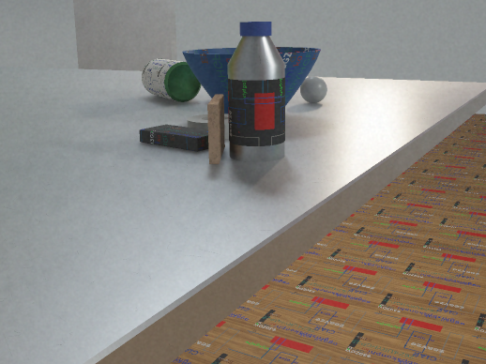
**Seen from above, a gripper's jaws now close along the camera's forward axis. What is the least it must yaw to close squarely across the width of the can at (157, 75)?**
62°

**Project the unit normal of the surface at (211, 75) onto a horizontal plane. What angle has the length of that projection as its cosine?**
31°

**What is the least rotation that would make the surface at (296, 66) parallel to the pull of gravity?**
28°

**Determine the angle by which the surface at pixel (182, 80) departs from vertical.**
0°

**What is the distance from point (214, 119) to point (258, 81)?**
53mm

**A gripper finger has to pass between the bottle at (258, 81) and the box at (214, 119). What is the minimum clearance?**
7mm

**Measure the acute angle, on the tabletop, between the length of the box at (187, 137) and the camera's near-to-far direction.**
51°

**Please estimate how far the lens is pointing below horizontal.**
15°

